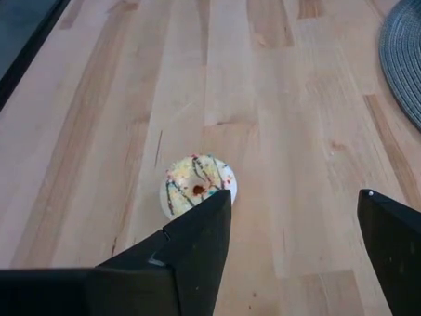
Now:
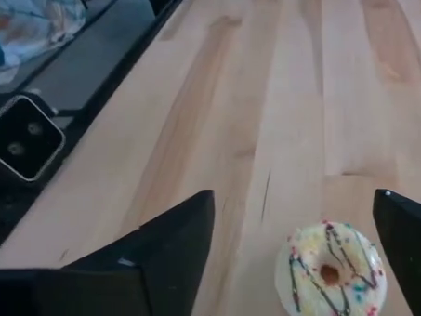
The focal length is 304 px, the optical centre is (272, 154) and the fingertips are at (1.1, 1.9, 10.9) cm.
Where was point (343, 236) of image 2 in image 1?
[204, 163]
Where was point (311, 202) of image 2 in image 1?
[192, 147]
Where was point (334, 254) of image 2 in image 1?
[199, 175]
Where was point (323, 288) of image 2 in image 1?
[189, 197]
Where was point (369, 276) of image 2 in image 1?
[220, 184]
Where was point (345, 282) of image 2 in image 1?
[205, 191]
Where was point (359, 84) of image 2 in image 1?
[236, 53]
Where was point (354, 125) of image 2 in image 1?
[229, 86]
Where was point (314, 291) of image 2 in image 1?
[182, 199]
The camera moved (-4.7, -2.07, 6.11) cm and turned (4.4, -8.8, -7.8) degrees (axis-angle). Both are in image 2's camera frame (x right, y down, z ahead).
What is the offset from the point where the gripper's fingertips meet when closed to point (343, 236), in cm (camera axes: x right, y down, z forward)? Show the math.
In image 1: (204, 163)
Lens distortion: small
With the camera's turn undone = (204, 163) rotated by (-4.4, 8.8, 7.8) degrees = (249, 180)
Parallax in x = 249 − 343 = -94 px
Pixels from centre = 249 − 272 = -23 px
Depth = (focal length × move right − pixels from centre × move ahead) / parallax = (304 × (-4.7) − (-23) × 6.11) / (-94) = (-1428.8 − (-140.53)) / (-94) = -1288.27 / (-94) = 13.7 cm
Right of the camera = (x − centre x) × depth / focal length = (343 − 272) × 13.7 / 304 = 3.2 cm
Down from the camera = (y − centre y) × depth / focal length = (236 − 154) × 13.7 / 304 = 3.7 cm
Offset = (right, down, depth) − fingertips = (3.2, 3.7, 13.7) − (1.1, 1.9, 10.9) = (2.1, 1.8, 2.8) cm
Would closing now pinch that exact spot? no
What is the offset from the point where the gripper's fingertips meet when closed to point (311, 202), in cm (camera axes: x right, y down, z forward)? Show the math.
In image 1: (192, 147)
Lens distortion: small
With the camera's turn undone = (192, 147) rotated by (-4.4, 8.8, 7.8) degrees = (240, 163)
Parallax in x = 240 − 311 = -71 px
Pixels from centre = 240 − 272 = -32 px
Depth = (focal length × move right − pixels from centre × move ahead) / parallax = (304 × (-4.7) − (-32) × 6.11) / (-71) = (-1428.8 − (-195.52)) / (-71) = -1233.28 / (-71) = 17.4 cm
Right of the camera = (x − centre x) × depth / focal length = (311 − 272) × 17.4 / 304 = 2.2 cm
Down from the camera = (y − centre y) × depth / focal length = (202 − 154) × 17.4 / 304 = 2.7 cm
Offset = (right, down, depth) − fingertips = (2.2, 2.7, 17.4) − (1.1, 1.9, 10.9) = (1.1, 0.8, 6.5) cm
Would closing now pinch that exact spot? no
